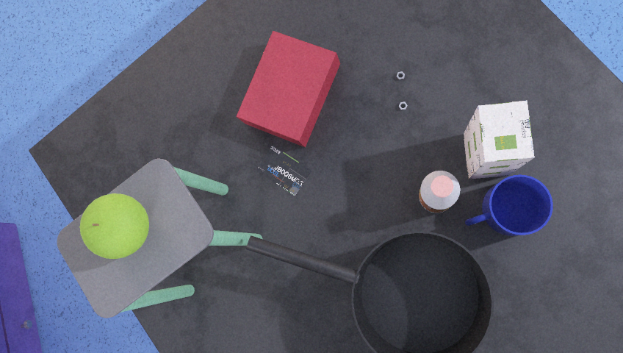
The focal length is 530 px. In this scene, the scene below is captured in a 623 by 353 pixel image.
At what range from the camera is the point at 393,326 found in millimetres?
863

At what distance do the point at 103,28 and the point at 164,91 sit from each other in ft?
3.135

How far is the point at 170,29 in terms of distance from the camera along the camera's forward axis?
173.6 centimetres

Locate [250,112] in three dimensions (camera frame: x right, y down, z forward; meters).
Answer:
(-0.105, -0.109, 0.898)

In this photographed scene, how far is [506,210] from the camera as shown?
33.65 inches

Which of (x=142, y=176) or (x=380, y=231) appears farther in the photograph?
(x=380, y=231)

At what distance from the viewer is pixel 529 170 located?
86.0cm

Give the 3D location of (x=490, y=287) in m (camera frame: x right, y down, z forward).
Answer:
(0.252, 0.157, 0.739)

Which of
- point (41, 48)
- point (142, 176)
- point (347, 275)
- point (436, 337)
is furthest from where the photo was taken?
point (41, 48)

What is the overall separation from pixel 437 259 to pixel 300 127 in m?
0.313

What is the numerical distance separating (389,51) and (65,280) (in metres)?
1.319

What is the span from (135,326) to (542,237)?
4.123 ft

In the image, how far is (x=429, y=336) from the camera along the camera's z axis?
0.851m

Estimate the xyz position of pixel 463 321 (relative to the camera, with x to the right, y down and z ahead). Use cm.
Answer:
(24.5, 23.2, 84.5)

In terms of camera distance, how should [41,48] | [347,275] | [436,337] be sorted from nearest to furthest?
[347,275]
[436,337]
[41,48]

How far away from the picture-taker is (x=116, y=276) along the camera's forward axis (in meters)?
0.684

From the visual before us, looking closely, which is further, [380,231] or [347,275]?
[380,231]

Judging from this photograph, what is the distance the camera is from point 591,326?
0.815m

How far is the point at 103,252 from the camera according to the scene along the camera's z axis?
0.625 metres

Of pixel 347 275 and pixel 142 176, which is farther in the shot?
pixel 347 275

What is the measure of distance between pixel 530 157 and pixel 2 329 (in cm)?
153.6

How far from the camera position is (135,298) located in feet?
2.217

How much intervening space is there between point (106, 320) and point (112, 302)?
42.34 inches
